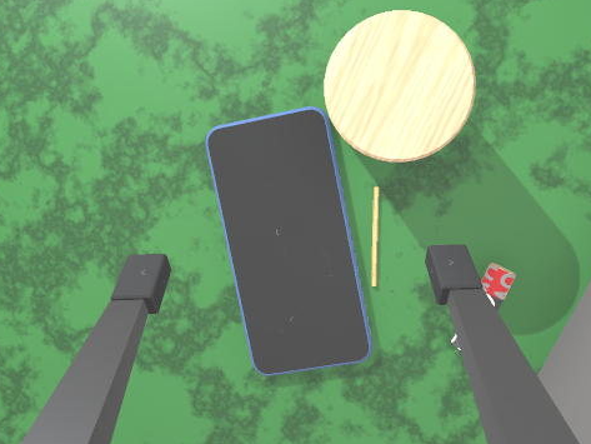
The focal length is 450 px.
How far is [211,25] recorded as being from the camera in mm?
250

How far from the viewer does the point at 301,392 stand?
278 millimetres

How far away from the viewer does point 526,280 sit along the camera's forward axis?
249 mm

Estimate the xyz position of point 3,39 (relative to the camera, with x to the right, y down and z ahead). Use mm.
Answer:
(-175, -110, 268)

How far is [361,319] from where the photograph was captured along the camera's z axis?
0.26 m

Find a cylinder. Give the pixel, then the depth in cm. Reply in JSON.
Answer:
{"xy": [400, 85], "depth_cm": 17.3}

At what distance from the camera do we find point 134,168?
0.27 m

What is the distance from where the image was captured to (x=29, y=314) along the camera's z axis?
29.4cm

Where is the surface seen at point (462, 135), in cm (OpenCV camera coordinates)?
(9.3, -4.8, 24.1)

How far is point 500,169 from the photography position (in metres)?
0.24

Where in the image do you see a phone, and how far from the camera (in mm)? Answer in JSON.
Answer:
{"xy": [289, 242], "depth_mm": 256}

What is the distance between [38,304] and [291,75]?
212 millimetres

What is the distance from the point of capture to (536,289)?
24.9 cm
